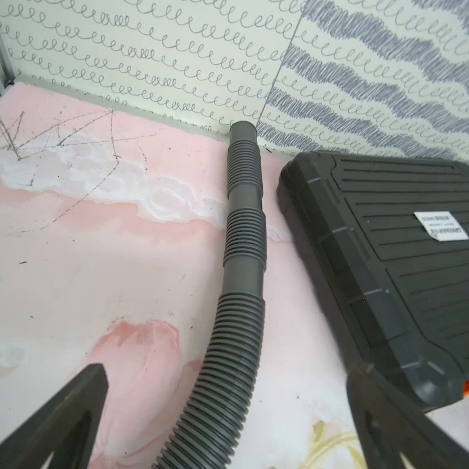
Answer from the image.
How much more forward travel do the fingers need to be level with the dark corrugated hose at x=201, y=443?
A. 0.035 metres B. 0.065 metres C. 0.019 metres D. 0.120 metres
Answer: A
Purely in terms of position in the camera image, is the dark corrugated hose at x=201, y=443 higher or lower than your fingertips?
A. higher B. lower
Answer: B
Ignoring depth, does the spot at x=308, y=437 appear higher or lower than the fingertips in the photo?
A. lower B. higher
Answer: A
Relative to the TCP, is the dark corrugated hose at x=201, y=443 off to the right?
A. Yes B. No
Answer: B
